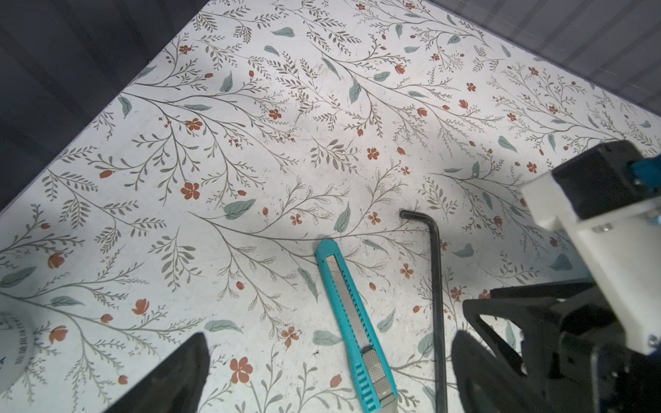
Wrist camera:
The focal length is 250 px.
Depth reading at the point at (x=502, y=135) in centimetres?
about 36 centimeters
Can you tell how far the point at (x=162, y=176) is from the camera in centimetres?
about 25 centimeters
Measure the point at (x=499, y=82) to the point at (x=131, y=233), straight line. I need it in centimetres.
about 53 centimeters
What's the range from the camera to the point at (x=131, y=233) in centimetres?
about 23 centimeters
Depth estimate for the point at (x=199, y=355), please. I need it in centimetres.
about 9 centimeters
